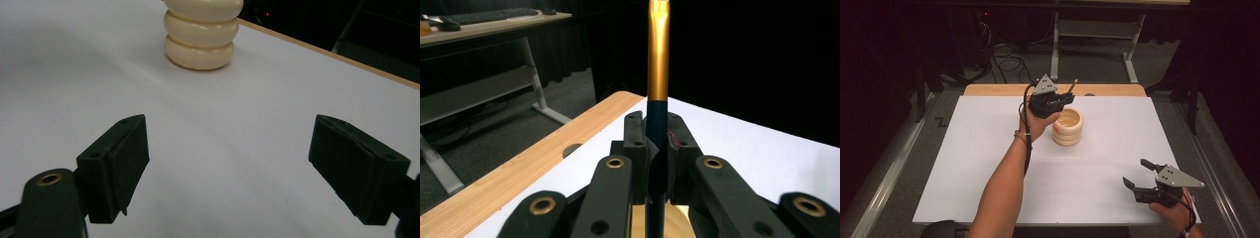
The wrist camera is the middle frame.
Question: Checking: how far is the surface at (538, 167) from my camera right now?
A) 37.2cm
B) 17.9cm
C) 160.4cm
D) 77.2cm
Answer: A) 37.2cm

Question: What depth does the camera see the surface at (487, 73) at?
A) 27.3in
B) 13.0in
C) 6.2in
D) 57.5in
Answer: D) 57.5in

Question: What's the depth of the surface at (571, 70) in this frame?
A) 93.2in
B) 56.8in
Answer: A) 93.2in

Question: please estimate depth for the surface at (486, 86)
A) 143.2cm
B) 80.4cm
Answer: A) 143.2cm

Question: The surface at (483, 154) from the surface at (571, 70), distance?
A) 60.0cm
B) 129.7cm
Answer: B) 129.7cm

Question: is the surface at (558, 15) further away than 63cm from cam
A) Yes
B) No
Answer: A) Yes

